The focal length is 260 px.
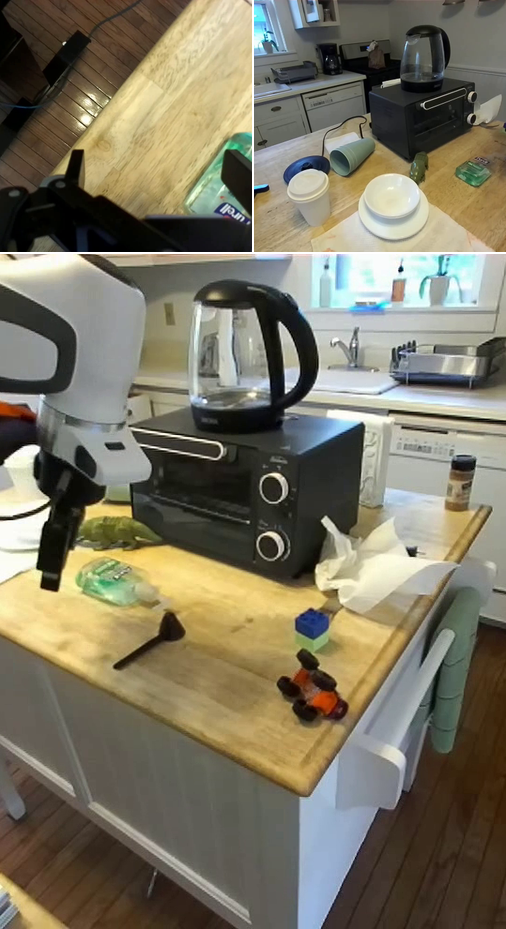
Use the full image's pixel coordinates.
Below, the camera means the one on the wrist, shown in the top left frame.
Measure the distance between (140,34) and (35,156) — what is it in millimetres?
770

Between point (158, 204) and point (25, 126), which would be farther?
point (25, 126)

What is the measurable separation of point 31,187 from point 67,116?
35.7cm

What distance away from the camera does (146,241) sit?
74mm

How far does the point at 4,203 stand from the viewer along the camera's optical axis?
98mm

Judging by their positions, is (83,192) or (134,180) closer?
(83,192)

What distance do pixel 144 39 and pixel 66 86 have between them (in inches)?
17.64

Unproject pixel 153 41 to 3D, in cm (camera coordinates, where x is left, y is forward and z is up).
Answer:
(-13.2, 127.4, 41.6)

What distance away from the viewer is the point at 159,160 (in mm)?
274

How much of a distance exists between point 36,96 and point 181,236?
934 millimetres

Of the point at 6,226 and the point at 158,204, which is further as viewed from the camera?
the point at 158,204

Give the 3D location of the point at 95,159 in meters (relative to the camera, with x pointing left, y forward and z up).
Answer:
(0.032, 0.263, -0.034)

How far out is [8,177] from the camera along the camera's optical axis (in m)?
1.105

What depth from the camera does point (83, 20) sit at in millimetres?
1215

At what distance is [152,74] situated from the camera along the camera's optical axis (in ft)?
0.916

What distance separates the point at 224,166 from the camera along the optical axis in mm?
163

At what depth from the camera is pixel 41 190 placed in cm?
11.5
